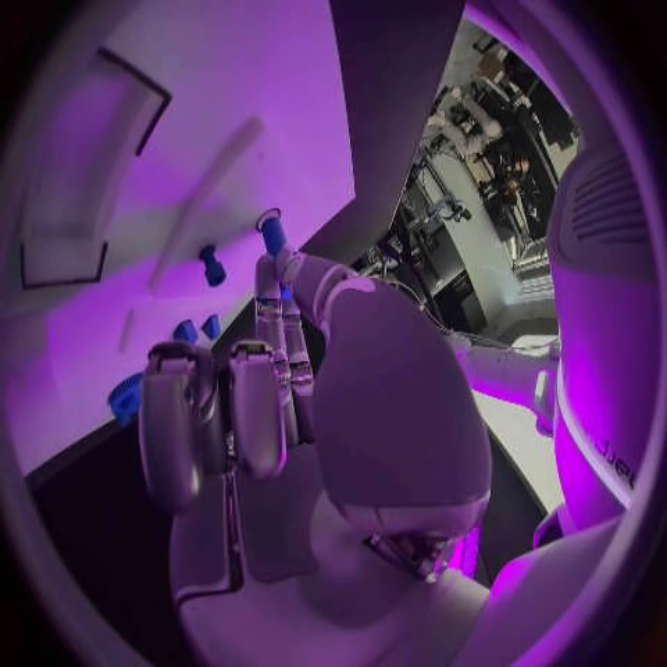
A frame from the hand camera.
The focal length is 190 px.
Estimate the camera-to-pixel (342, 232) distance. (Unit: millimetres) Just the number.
292
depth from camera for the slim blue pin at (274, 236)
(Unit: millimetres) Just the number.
118
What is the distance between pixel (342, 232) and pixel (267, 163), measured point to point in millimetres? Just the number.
223
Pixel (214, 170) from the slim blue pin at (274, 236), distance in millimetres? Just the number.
55
